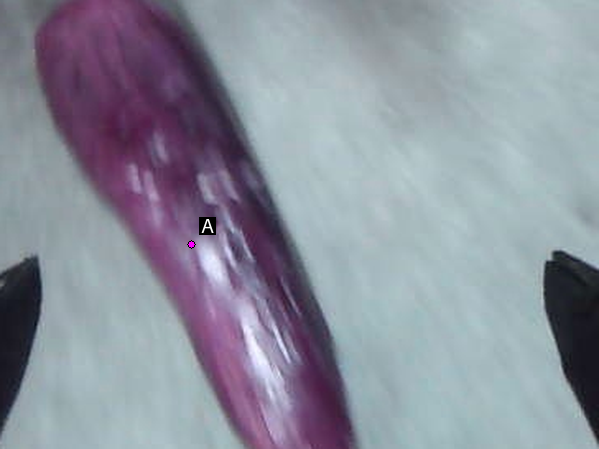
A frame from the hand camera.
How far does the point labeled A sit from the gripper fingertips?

5.0 cm

